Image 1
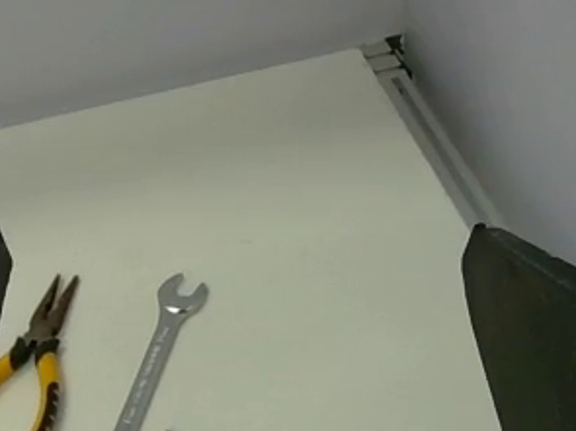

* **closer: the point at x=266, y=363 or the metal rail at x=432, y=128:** The point at x=266, y=363
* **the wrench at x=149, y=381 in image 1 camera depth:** 56 cm
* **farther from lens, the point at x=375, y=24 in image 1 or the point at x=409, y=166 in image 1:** The point at x=375, y=24 in image 1
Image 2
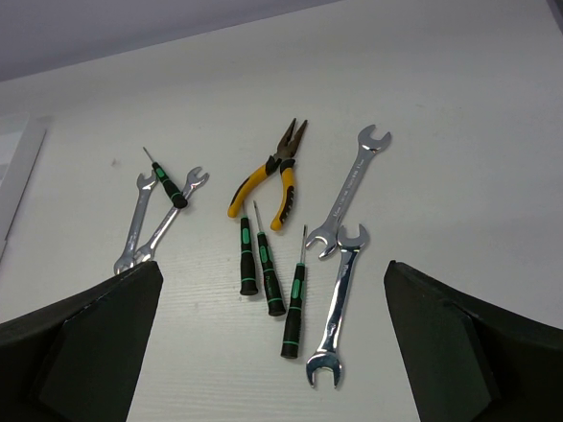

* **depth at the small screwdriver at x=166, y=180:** 50 cm
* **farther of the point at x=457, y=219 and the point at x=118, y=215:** The point at x=118, y=215
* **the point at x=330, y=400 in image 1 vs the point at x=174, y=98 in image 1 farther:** The point at x=174, y=98 in image 1
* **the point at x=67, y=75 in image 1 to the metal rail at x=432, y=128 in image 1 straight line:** 38 cm
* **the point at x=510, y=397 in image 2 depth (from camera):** 7 cm
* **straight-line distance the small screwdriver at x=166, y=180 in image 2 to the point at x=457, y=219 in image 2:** 35 cm
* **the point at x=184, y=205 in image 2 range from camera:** 47 cm
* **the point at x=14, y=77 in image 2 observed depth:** 77 cm
